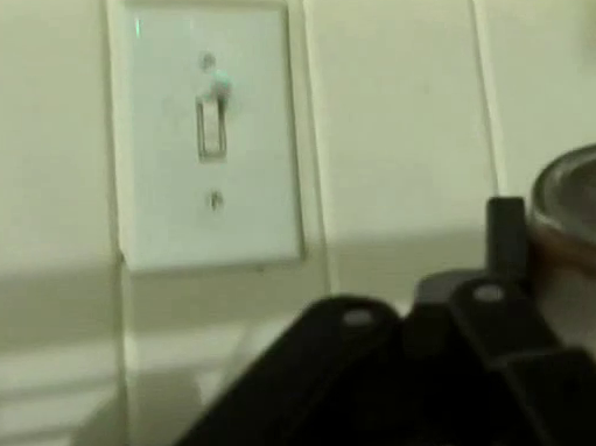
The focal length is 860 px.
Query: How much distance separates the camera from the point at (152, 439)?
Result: 37.0 cm.
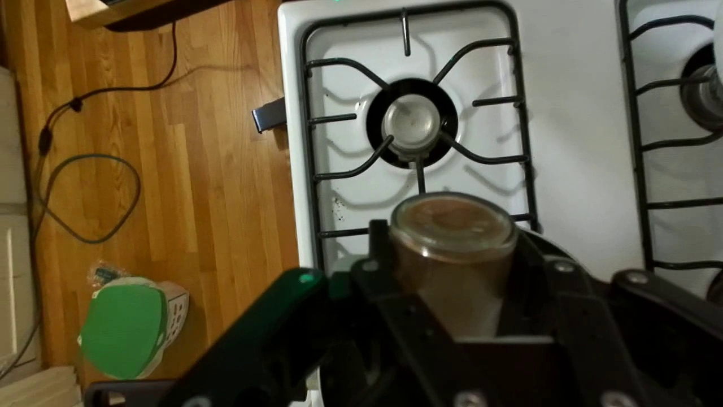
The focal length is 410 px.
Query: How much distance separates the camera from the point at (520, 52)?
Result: 44.2 cm.
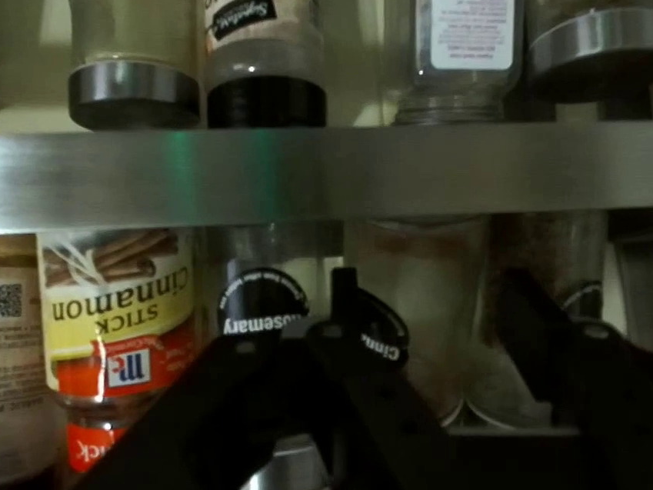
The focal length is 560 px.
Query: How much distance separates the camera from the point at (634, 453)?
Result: 8.3 cm.
